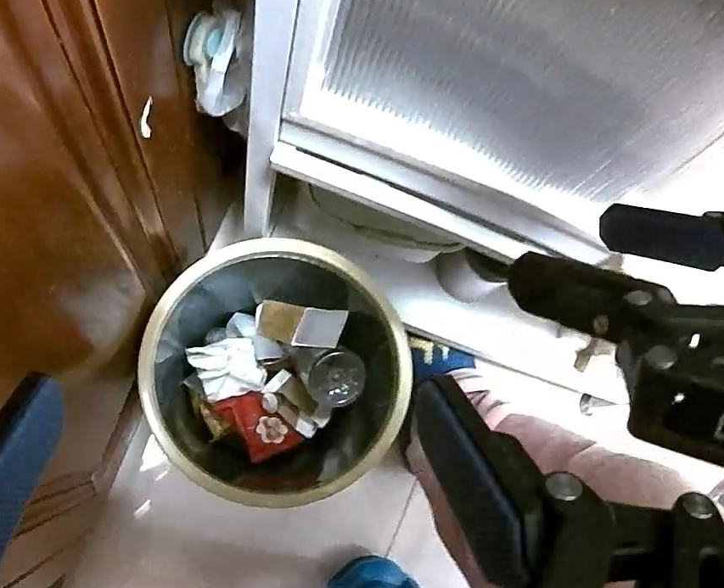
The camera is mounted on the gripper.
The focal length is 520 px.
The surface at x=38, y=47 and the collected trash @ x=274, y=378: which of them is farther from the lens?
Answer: The collected trash @ x=274, y=378.
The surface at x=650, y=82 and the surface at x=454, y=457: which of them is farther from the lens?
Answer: The surface at x=650, y=82.
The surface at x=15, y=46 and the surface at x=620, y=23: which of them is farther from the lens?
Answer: The surface at x=620, y=23.
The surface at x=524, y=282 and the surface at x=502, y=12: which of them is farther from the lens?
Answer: The surface at x=502, y=12.
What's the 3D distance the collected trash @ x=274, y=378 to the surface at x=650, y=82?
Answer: 18.5 in.
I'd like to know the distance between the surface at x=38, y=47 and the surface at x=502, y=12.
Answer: 7.7 in.
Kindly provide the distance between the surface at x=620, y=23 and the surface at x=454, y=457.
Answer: 7.8 in.
